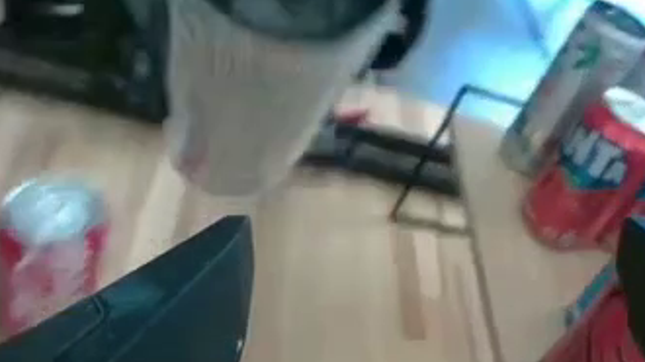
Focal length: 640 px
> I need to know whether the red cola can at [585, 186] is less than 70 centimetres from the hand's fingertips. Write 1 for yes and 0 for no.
1
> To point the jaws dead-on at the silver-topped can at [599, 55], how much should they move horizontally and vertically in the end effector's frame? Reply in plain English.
To line the gripper up with the silver-topped can at [599, 55] in its own frame, it should move 15.0 centimetres to the right and 5.7 centimetres down.
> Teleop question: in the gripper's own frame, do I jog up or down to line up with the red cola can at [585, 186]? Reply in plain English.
In the tool frame, the vertical direction toward the red cola can at [585, 186] is down.
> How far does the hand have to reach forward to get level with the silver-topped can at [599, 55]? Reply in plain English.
In the pointing direction, the distance still to close between the jaws and the silver-topped can at [599, 55] is 39.5 centimetres.
